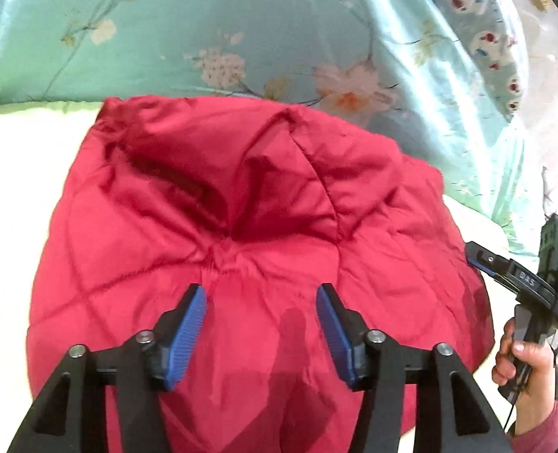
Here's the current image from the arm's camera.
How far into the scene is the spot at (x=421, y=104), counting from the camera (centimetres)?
26.9 cm

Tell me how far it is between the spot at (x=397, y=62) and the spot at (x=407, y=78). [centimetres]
2.8 cm

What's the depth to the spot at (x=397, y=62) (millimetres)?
220 mm

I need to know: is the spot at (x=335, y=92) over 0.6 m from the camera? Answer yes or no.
No

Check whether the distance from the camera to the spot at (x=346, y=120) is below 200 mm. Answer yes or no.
No

